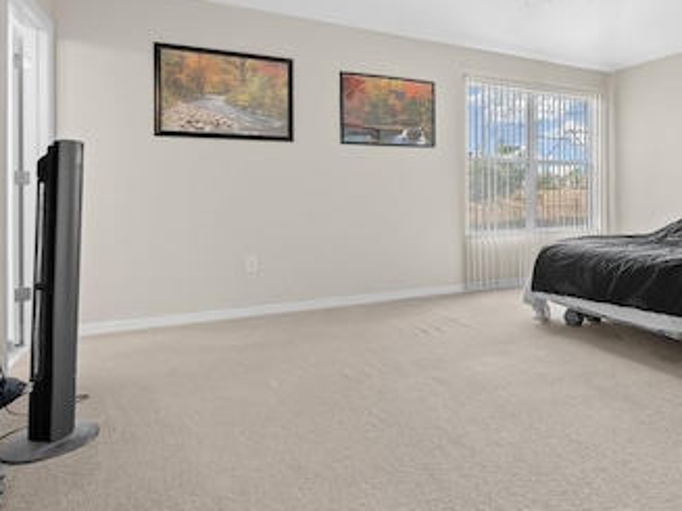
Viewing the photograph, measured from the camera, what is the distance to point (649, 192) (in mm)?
5073

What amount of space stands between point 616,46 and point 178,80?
3981 mm

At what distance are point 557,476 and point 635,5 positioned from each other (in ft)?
12.2

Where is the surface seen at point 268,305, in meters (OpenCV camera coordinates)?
(-0.53, 0.36, 4.44)

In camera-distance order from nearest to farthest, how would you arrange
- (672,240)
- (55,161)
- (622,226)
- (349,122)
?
1. (55,161)
2. (672,240)
3. (349,122)
4. (622,226)

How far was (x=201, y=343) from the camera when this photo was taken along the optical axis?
3705 mm

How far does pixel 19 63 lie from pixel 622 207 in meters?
5.43

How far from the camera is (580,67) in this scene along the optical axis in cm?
531

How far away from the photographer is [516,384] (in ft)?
8.76

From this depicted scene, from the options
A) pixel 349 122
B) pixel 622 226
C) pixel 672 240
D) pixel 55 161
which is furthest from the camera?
pixel 622 226

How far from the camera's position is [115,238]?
4.03 meters

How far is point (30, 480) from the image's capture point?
7.04ft

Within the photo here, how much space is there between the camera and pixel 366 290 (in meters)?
4.74

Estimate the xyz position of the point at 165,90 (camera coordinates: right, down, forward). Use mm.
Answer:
(-1237, -1223, 4022)

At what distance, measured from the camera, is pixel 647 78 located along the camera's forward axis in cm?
495

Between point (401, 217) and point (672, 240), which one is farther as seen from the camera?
point (401, 217)

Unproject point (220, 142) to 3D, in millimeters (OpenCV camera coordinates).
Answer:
(-885, -883, 4191)

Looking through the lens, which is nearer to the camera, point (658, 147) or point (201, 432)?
point (201, 432)

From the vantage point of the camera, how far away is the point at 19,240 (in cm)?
350

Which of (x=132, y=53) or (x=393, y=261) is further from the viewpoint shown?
(x=393, y=261)

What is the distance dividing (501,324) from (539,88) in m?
2.78

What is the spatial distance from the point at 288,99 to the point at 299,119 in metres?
0.18

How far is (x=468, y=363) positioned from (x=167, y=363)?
1695mm
